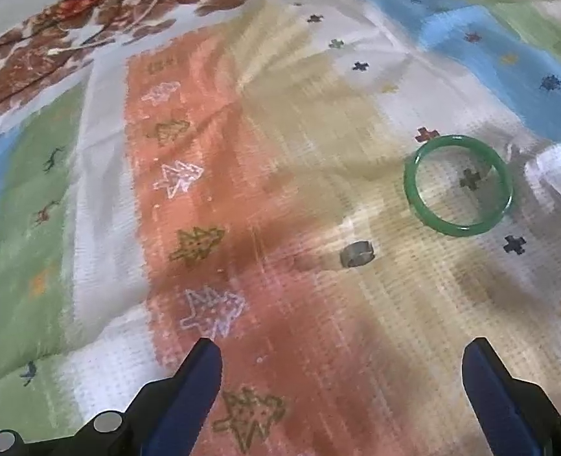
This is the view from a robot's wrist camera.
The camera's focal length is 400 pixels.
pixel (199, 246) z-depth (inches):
10.9
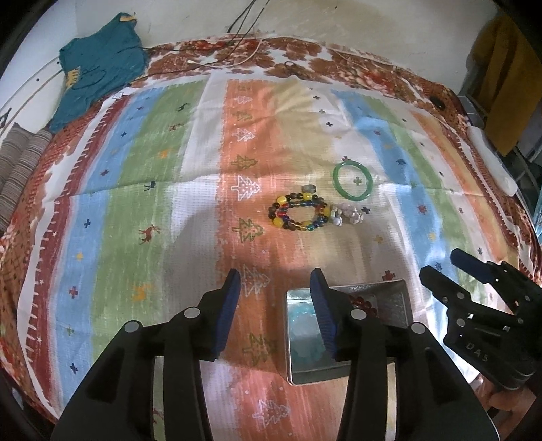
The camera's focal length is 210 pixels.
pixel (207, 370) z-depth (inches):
6.8
